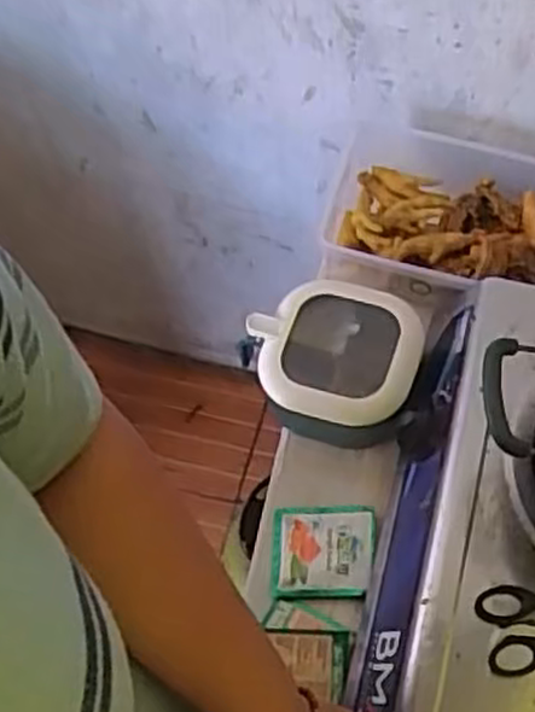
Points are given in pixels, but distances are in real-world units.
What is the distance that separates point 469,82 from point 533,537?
451 mm

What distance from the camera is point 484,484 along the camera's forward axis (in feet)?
2.214

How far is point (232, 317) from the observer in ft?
4.551

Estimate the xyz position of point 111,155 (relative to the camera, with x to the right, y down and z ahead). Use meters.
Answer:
(-0.184, -0.240, 1.131)

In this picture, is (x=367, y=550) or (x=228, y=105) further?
(x=228, y=105)

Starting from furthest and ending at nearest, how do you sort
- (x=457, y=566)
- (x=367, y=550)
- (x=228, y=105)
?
1. (x=228, y=105)
2. (x=367, y=550)
3. (x=457, y=566)

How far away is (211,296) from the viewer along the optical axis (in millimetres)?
1344

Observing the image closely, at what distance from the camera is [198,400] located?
149.7 cm

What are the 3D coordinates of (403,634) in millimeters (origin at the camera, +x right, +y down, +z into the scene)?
(104, 211, 640)

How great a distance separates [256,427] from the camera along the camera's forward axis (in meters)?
1.484

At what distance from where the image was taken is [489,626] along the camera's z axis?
2.023 feet

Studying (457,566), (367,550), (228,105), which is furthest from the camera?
(228,105)

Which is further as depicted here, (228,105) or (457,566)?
(228,105)

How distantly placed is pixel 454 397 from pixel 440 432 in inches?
1.26

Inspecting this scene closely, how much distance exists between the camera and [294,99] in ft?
3.128

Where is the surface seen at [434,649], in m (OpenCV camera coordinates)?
(0.123, 0.218, 0.621)

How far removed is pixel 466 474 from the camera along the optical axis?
683 millimetres

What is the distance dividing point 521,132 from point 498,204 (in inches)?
2.97

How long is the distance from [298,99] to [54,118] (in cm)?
31.7

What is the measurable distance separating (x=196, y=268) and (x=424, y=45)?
0.542m

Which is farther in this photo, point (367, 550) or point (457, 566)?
point (367, 550)

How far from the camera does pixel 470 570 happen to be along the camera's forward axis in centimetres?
63.9

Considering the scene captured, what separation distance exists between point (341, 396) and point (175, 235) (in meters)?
0.576
